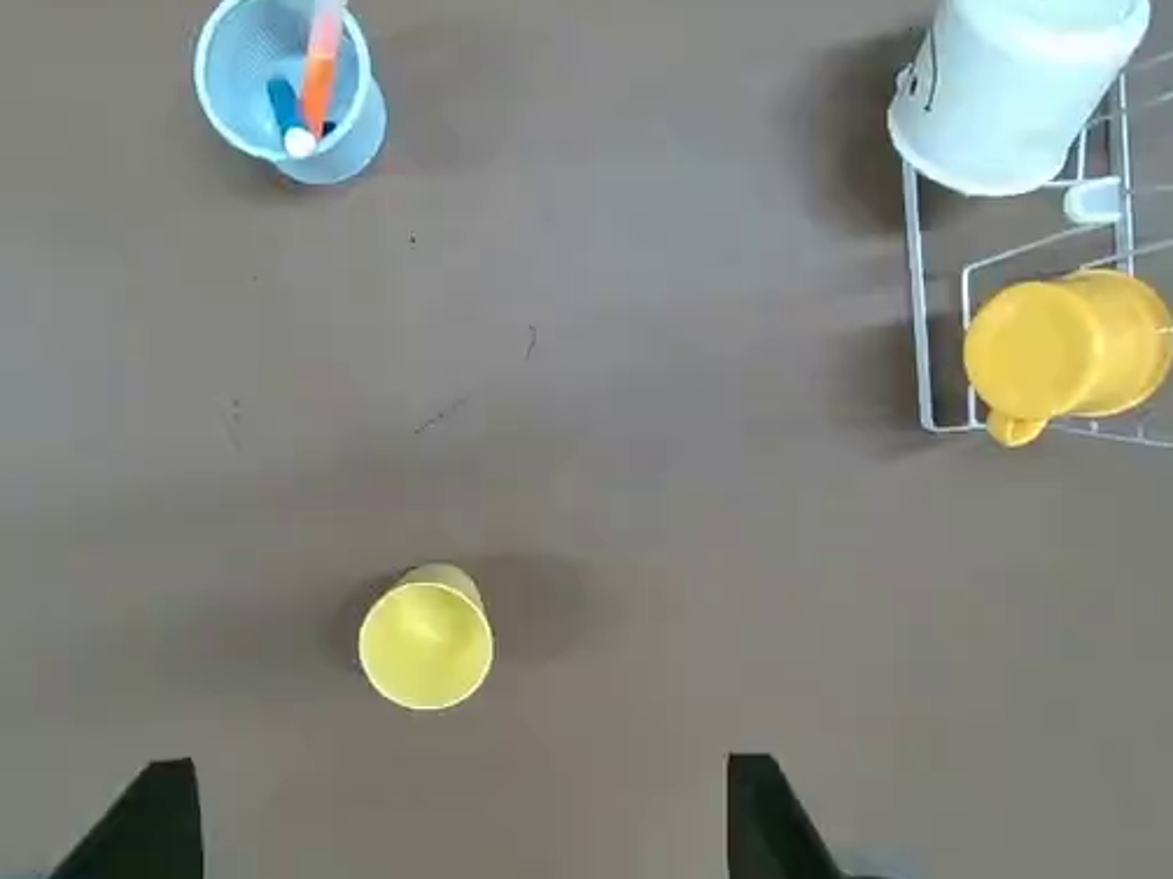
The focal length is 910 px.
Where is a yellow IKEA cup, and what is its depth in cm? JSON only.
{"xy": [1080, 346], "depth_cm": 41.1}
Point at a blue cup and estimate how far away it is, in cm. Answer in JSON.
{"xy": [255, 33], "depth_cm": 48.4}
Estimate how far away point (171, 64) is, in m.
0.551
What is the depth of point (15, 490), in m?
0.589
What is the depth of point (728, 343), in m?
0.572
